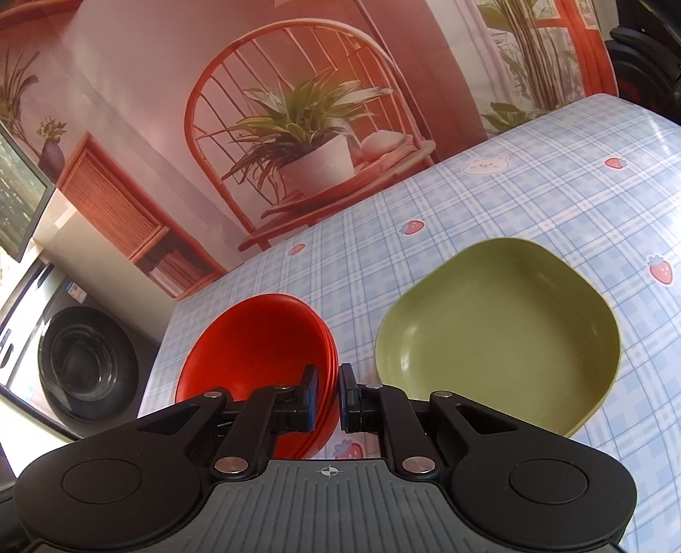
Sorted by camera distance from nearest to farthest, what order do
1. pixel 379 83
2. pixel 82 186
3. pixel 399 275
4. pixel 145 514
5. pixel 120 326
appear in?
pixel 145 514, pixel 399 275, pixel 379 83, pixel 82 186, pixel 120 326

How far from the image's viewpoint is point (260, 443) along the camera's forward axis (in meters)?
0.06

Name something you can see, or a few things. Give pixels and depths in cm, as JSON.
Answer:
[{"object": "green plate", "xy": [502, 336], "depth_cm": 20.4}, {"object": "front-loading washing machine", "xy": [81, 362], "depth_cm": 105.7}]

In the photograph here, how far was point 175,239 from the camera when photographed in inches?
26.00

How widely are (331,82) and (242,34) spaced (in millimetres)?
178

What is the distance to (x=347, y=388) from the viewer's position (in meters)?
0.11

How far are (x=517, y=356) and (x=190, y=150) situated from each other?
0.61m

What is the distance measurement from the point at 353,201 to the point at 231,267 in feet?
1.05

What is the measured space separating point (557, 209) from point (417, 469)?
30.9 cm

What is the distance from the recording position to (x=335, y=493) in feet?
0.16

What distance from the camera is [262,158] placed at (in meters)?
0.55

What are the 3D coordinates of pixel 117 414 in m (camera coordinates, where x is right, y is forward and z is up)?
(-0.864, 1.053, -0.486)

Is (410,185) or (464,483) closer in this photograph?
(464,483)

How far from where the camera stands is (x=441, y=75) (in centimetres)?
44.1

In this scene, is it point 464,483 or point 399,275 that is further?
point 399,275

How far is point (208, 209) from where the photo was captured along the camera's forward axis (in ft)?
2.04

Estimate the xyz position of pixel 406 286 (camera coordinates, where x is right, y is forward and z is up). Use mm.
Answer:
(79, 302, 10)

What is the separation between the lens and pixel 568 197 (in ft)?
0.79
